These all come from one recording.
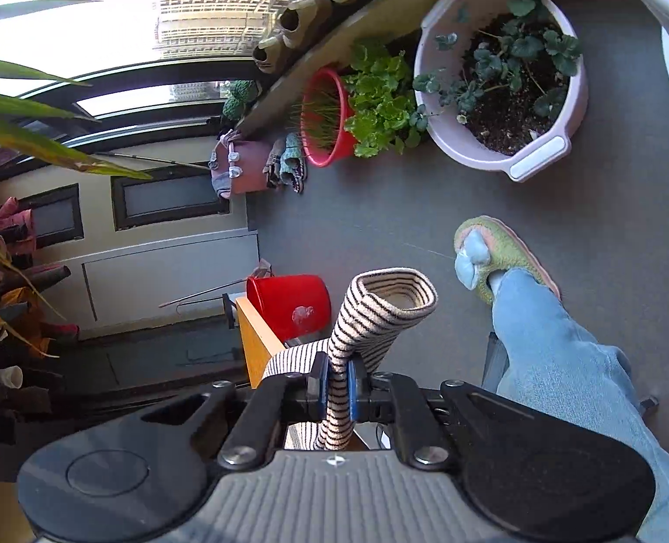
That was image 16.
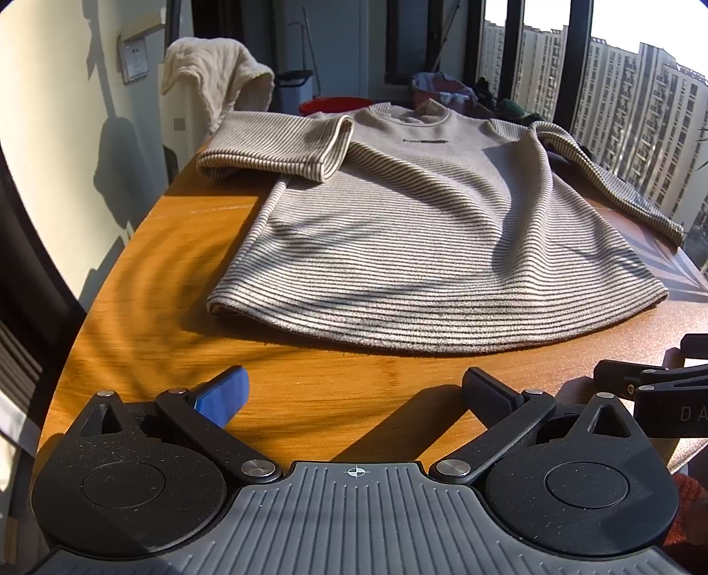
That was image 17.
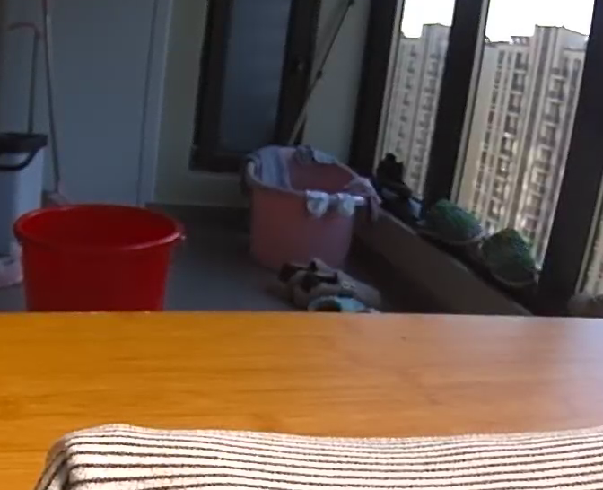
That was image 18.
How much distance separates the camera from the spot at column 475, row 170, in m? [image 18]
Approximately 2.03 metres.

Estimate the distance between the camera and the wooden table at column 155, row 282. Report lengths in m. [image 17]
Approximately 0.20 metres.

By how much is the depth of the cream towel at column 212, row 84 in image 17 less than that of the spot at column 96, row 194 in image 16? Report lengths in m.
1.57 metres.

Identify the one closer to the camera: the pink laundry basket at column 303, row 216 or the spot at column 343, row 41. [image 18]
The pink laundry basket at column 303, row 216.

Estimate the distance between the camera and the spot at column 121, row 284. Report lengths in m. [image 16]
Approximately 2.21 metres.

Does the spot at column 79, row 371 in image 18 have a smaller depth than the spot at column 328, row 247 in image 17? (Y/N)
N.

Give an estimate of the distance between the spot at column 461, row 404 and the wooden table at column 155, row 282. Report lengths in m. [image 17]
Approximately 0.21 metres.

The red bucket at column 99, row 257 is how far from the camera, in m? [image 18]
Approximately 1.19 metres.

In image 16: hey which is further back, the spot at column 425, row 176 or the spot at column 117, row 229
The spot at column 117, row 229.

